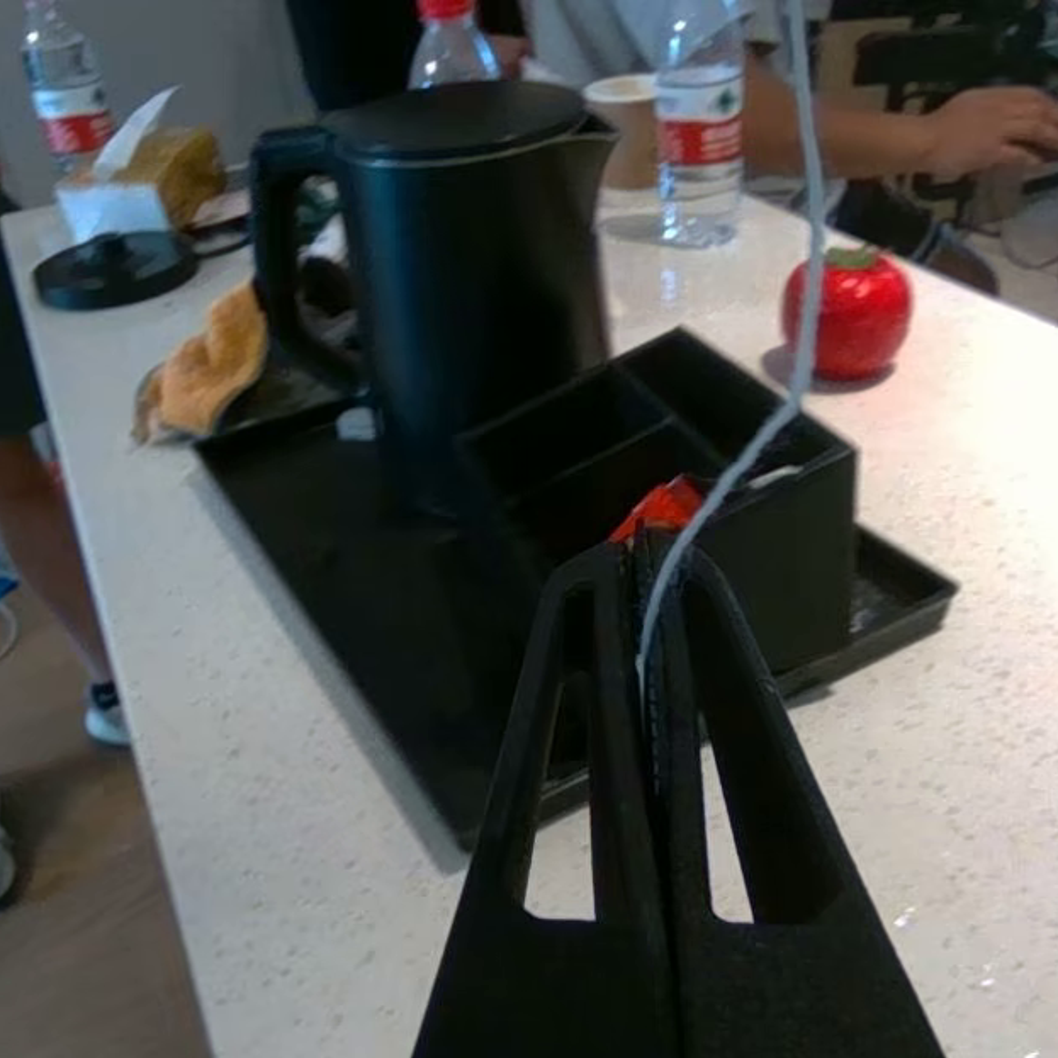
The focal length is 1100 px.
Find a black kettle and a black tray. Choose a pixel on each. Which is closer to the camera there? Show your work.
Black kettle: at (466, 163), depth ~ 47.2 cm
Black tray: at (391, 579), depth ~ 54.2 cm
Comparison: 47.2 < 54.2
Closer: black kettle
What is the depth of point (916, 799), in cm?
39.8
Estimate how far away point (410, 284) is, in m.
0.511
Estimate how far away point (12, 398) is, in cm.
132.4
